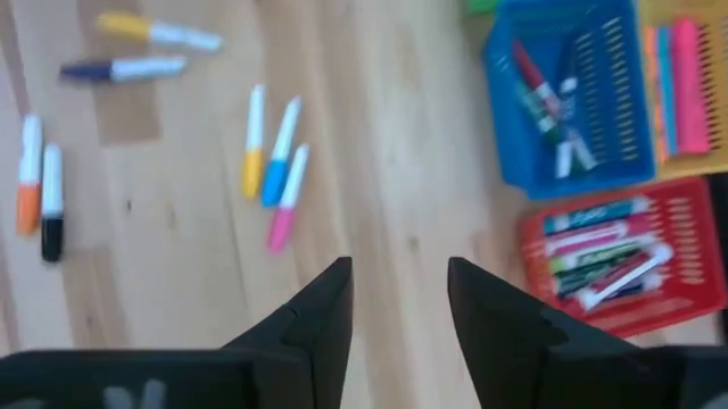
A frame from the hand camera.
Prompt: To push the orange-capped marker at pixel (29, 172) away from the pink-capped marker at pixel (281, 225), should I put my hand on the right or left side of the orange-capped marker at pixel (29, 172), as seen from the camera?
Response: right

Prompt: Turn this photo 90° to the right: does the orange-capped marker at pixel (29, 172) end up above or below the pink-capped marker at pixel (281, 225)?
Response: above

